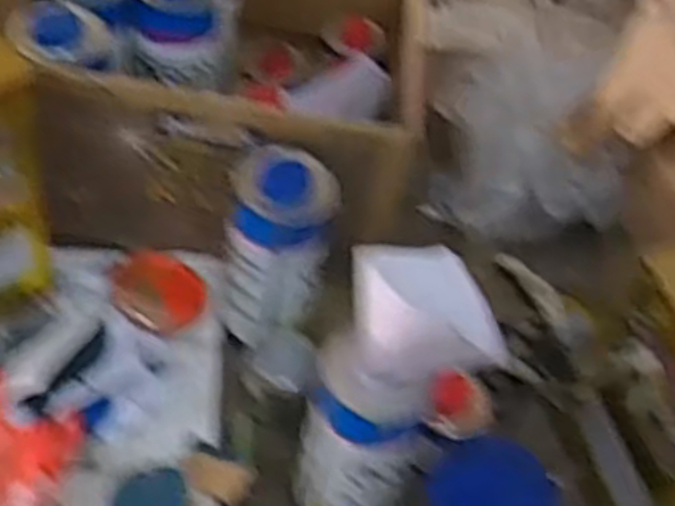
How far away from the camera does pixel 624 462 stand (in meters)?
0.847

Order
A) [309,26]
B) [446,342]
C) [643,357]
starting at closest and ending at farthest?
[446,342] → [643,357] → [309,26]

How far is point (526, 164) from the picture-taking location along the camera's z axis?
39.90 inches

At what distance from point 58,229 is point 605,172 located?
1.793ft

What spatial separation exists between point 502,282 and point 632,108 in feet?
0.747

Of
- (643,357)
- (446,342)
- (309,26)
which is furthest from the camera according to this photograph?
(309,26)

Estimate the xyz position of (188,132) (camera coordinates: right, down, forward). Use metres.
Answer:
(-0.133, -0.107, 0.902)

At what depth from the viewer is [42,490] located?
0.820 m

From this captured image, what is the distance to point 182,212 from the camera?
98.7 cm

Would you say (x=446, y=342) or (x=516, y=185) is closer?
(x=446, y=342)

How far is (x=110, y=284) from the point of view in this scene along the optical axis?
958 millimetres

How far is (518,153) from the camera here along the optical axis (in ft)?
3.337

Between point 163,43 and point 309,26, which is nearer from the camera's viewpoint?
point 163,43

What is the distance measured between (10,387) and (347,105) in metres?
0.464

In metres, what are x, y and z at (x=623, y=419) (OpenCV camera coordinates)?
(0.241, 0.141, 0.836)

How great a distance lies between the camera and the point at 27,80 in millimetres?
795

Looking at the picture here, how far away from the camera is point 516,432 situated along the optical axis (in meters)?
0.966

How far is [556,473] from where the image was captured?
0.938 meters

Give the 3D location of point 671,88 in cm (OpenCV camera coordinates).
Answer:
(29.6, -14.6, 88.6)

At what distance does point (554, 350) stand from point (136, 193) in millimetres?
436

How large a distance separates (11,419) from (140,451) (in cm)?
10.8

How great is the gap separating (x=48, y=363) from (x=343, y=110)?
42.6cm
